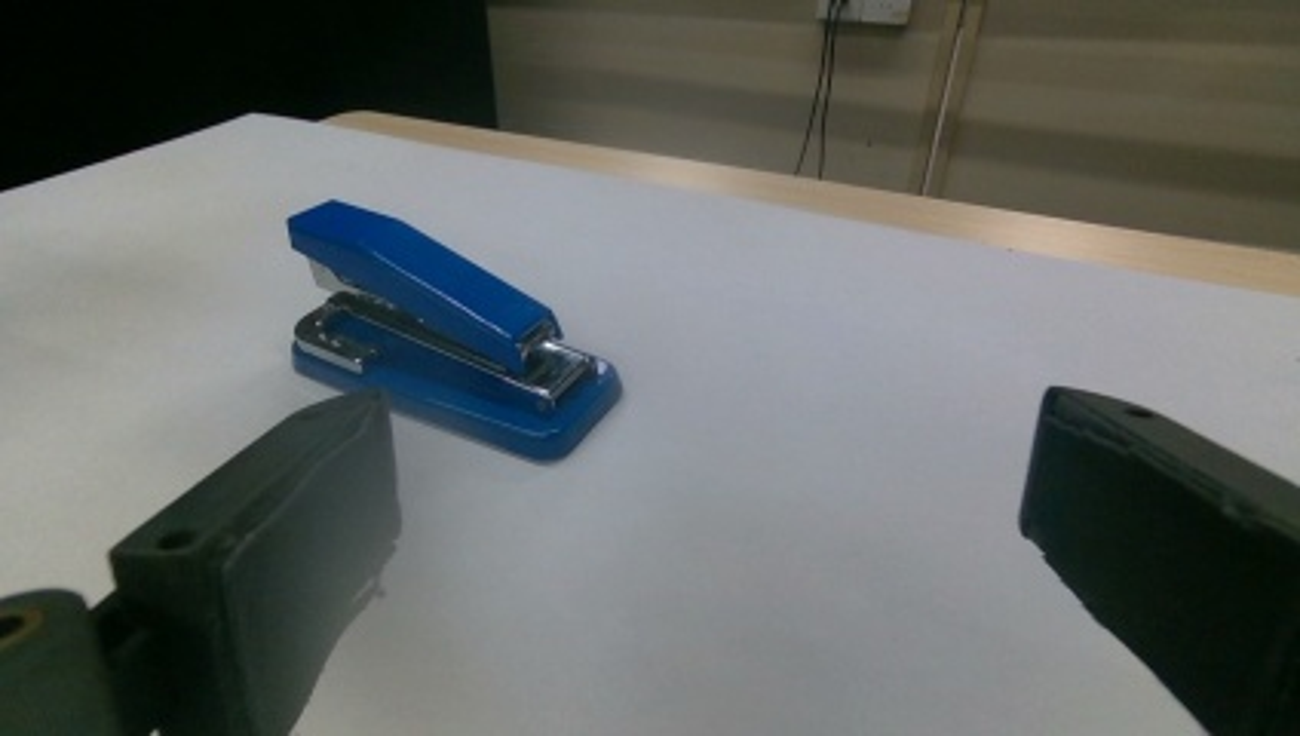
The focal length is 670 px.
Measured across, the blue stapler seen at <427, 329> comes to 5.8 cm.
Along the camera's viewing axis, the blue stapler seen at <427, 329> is 24.1 cm out.
